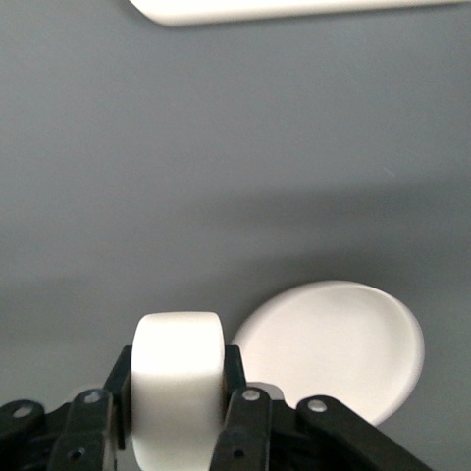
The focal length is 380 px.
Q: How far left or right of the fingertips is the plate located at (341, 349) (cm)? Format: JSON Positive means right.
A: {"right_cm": 15.9}
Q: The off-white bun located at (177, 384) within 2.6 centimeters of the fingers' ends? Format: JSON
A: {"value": false}
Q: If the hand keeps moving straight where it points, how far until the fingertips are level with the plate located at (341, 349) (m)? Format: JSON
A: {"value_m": 0.246}
